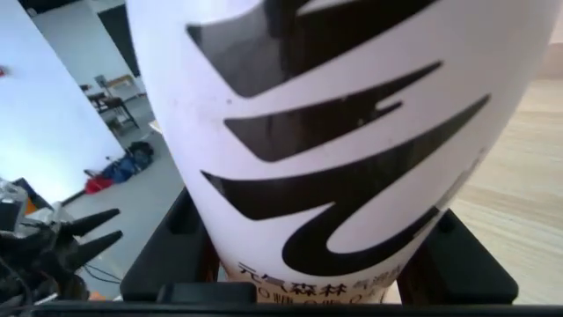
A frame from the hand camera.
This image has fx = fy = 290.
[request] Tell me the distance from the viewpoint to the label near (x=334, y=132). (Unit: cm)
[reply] 4.4cm.
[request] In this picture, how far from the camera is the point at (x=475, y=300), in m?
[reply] 0.065m.
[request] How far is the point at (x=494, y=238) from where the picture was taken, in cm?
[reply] 24.4cm.
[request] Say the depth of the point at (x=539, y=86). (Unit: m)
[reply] 0.383m.
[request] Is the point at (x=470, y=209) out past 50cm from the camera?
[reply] No.
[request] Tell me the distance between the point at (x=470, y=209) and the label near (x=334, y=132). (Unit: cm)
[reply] 29.2cm.
